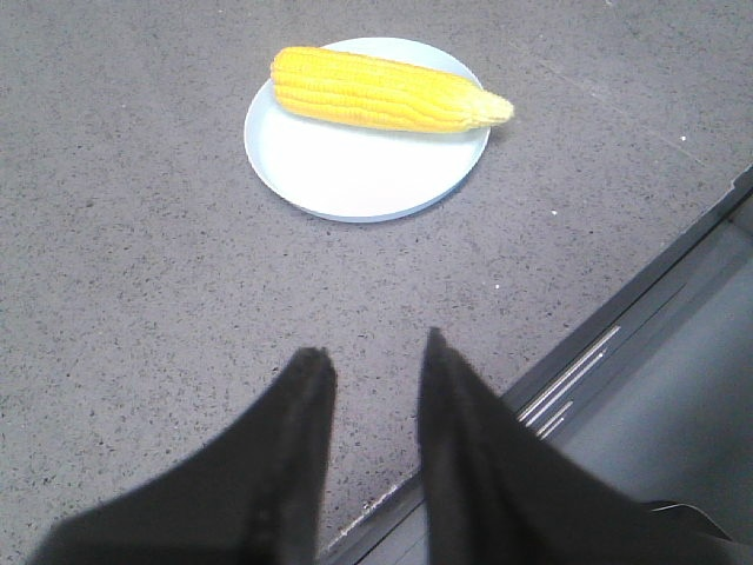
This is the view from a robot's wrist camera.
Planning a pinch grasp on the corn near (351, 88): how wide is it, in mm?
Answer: Side to side, the width of the corn near (351, 88) is about 47 millimeters.
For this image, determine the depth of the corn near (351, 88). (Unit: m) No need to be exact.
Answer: The z-distance from the camera to the corn near (351, 88) is 0.41 meters.
